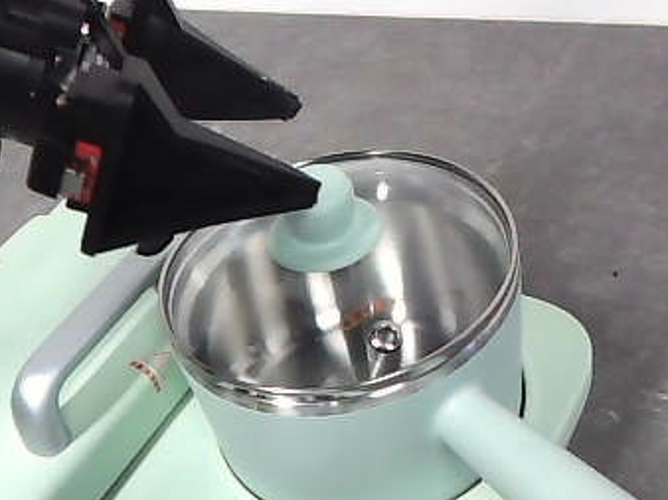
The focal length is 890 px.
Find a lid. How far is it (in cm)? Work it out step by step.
Position in the image: (384, 246)
Endpoints: (181, 360), (504, 206)
Size in pixels = √((504 - 181)² + (360 - 206)²) = 358 px
Physical size ≈ 15.1 cm
Distance from the camera = focal length · physical size / size in pixels = 890 · 15.1 / 358 = 37.5 cm
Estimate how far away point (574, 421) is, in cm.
41.9
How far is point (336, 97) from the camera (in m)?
0.753
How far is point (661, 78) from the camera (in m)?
0.657
